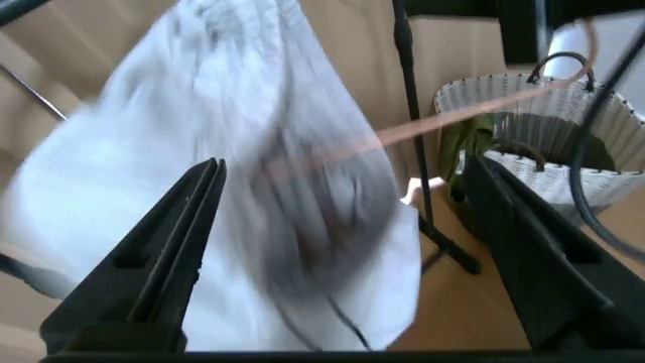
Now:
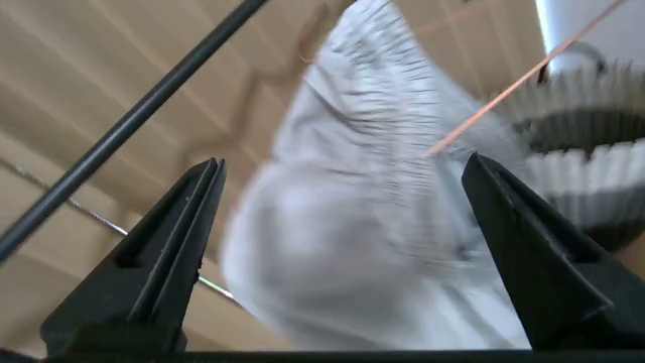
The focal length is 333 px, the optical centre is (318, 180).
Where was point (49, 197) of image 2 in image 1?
out of view
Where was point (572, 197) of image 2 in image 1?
hidden
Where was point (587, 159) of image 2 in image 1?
[537, 169]
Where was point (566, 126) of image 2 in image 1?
[535, 131]
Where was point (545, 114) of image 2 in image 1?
[521, 113]
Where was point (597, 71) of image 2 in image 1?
[584, 86]
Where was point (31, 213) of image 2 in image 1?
out of view
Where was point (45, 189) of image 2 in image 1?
out of view
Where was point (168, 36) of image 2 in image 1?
out of view
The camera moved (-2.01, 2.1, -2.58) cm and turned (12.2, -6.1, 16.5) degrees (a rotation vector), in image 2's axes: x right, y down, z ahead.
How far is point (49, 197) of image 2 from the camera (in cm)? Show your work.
Match in image 1: out of view, so can't triangulate
Depth by eye: about 46.7 cm
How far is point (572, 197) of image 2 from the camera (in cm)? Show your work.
Match in image 1: hidden, so can't triangulate
Depth by eye: about 85.2 cm
